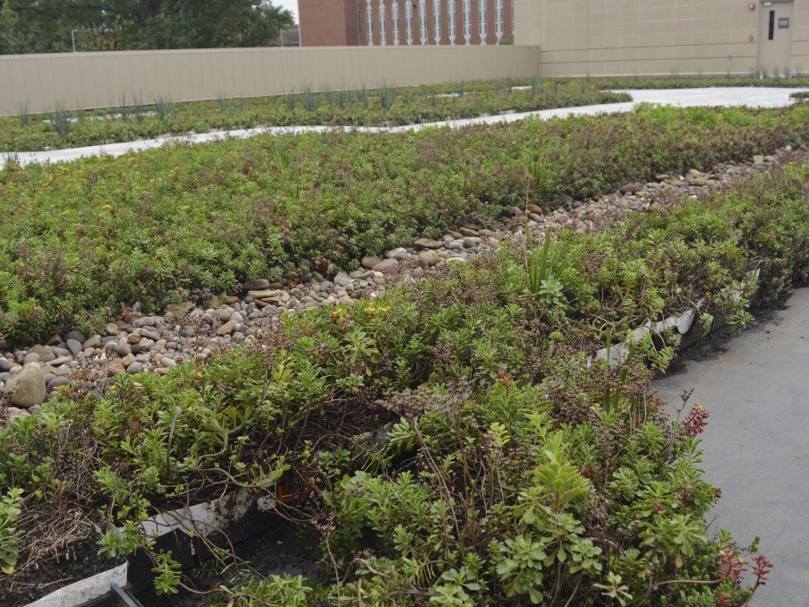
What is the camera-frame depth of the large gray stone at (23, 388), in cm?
408.2
